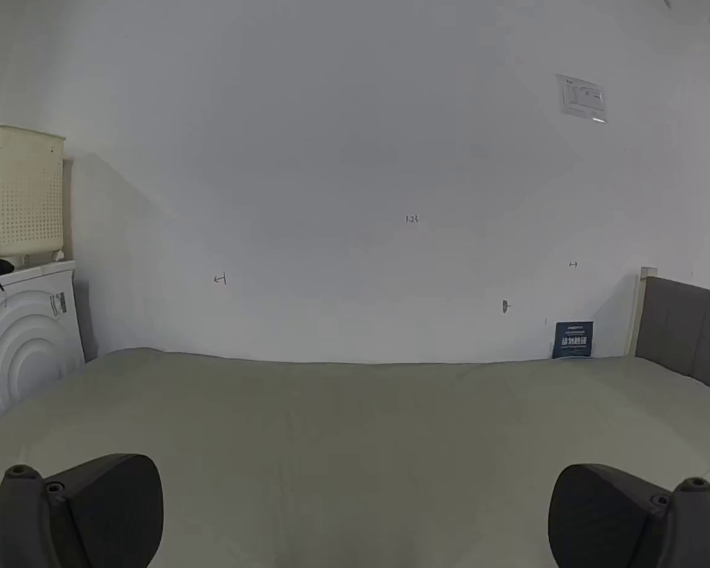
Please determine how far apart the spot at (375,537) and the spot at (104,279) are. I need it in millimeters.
It comes to 1308 mm.
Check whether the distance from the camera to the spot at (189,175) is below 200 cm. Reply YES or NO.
YES.
